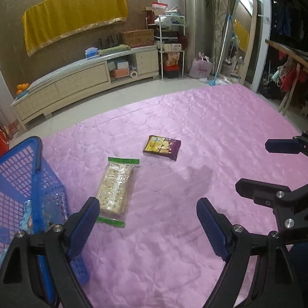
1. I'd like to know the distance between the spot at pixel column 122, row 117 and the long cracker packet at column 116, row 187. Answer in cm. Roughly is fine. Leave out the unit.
21
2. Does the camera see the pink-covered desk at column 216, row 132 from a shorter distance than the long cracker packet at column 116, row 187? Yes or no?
No.
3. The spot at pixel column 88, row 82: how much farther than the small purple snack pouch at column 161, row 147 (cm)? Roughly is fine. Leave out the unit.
88
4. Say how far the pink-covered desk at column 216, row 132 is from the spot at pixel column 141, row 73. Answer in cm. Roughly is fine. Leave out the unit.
136
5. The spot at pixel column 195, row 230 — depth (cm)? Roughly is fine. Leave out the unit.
19
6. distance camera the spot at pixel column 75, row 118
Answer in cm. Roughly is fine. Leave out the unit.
110
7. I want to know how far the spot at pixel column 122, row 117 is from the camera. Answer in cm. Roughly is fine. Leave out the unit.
38
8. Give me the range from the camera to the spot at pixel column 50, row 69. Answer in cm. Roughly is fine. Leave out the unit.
109
